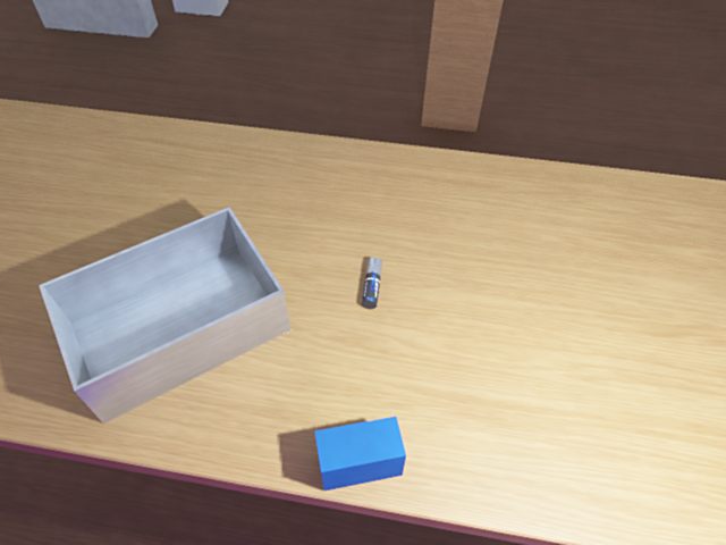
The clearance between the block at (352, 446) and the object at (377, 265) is 0.156 m.
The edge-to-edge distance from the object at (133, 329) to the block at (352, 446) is 0.142 m.
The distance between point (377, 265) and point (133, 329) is 0.294 m.
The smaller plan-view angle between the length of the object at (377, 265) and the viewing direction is 6 deg.
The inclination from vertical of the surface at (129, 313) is 90 deg.
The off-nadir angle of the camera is 37 deg.
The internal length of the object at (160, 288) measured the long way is 0.211 m.
